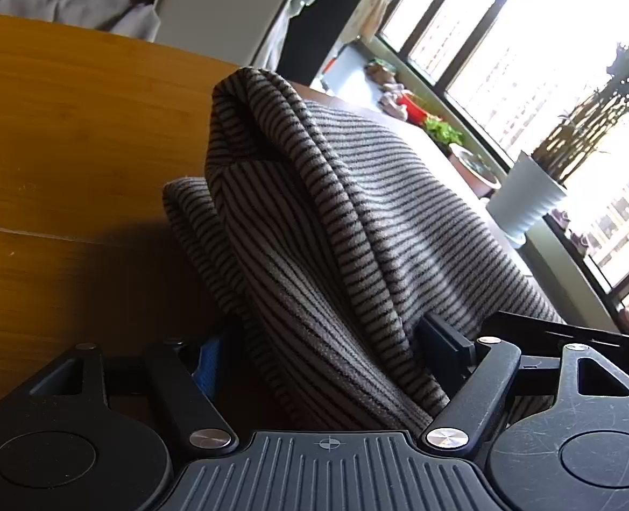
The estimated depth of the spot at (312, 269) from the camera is 12.9 cm.
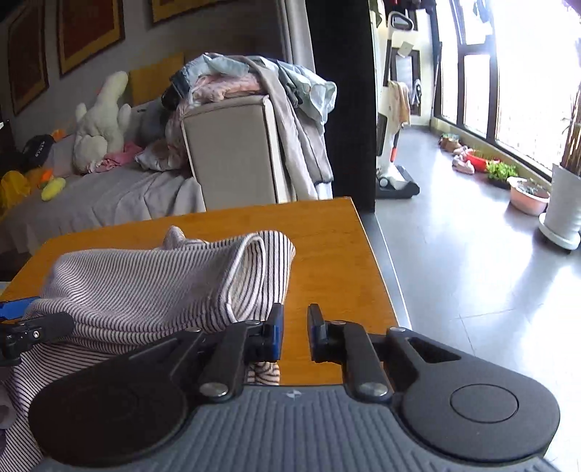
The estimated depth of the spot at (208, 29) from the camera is 109.0 cm.
